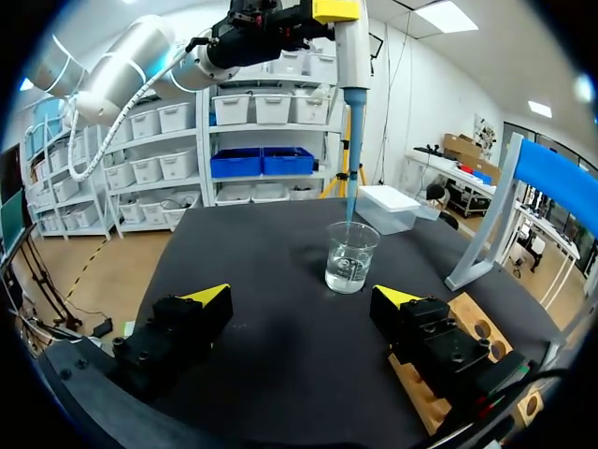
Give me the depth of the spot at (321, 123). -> about 1481 millimetres
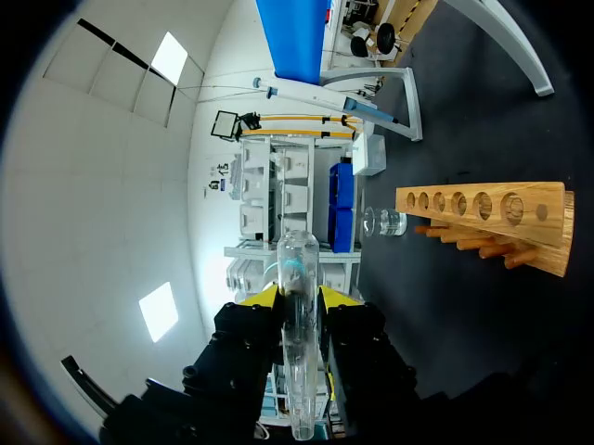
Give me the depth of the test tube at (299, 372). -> about 113 millimetres
